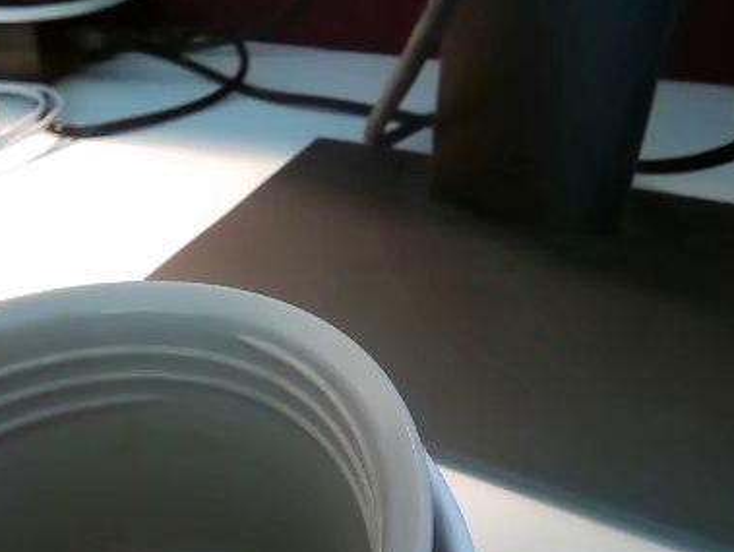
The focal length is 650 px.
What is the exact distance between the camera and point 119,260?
0.802ft

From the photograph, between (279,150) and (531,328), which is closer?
(531,328)

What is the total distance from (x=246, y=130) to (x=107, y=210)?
102mm

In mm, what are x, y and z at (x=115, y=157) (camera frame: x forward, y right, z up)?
(324, -129, 61)

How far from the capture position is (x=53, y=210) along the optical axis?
27.8 centimetres

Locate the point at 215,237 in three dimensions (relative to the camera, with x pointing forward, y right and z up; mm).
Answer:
(250, -59, 15)

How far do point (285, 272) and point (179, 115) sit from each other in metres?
0.186

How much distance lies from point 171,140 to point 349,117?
100mm

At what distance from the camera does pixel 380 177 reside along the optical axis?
29.1 cm

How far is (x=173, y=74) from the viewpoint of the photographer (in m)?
0.438

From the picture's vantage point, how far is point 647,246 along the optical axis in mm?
245

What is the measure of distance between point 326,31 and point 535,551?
404mm

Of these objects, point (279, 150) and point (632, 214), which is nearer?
point (632, 214)

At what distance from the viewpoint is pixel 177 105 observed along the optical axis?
38.7 cm

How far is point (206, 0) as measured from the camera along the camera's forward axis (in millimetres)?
488

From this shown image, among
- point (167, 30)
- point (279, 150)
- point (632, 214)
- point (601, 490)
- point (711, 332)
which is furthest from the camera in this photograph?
point (167, 30)

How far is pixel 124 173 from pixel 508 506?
0.237m

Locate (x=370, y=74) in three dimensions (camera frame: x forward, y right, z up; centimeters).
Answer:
(43.0, 0.2, 13.4)

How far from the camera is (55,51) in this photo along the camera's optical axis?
1.332 ft

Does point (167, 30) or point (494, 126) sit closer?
point (494, 126)

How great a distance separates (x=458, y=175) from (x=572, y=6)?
2.90 inches

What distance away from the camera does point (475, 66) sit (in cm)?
23.1

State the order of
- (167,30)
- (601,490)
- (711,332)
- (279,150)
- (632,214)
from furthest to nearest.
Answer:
1. (167,30)
2. (279,150)
3. (632,214)
4. (711,332)
5. (601,490)
